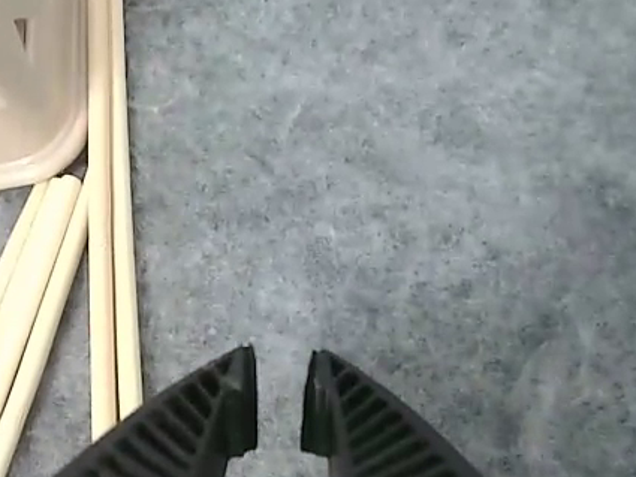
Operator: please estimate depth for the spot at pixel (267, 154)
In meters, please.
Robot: 0.185
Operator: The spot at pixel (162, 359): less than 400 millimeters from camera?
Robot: yep
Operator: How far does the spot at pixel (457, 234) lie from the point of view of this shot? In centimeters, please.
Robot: 17.0
